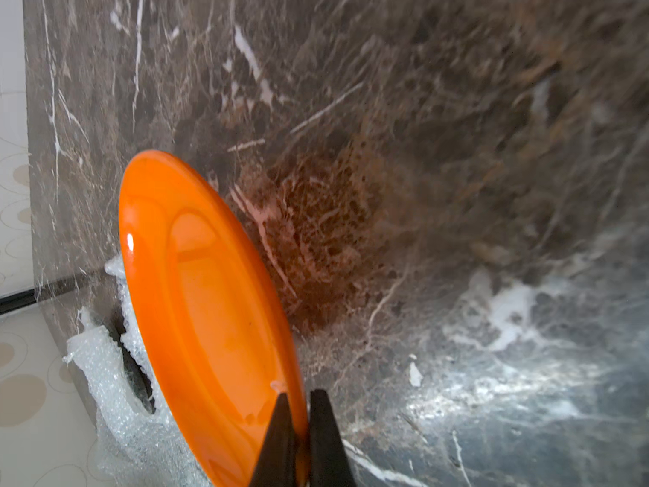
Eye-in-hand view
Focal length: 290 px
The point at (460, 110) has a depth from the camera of 9.7 cm.
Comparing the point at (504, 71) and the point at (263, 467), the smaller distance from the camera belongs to the point at (263, 467).
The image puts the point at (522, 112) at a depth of 8.9 cm.
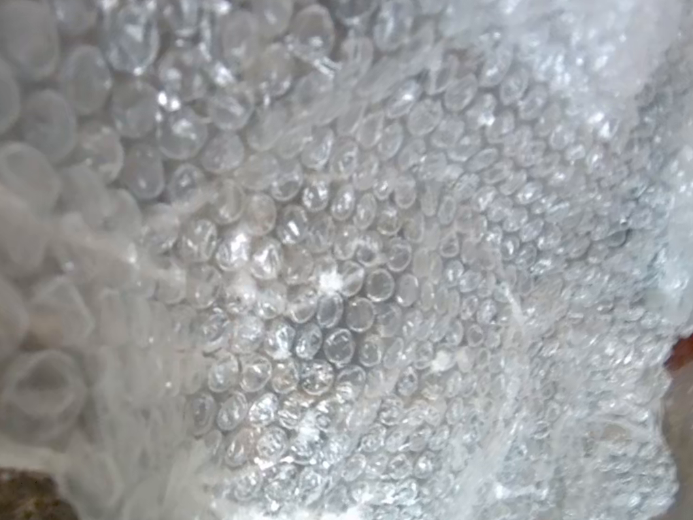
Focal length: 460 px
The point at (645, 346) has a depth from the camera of 27.3 cm.
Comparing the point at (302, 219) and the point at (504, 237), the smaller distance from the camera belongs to the point at (302, 219).
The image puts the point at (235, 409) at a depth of 10.9 cm.
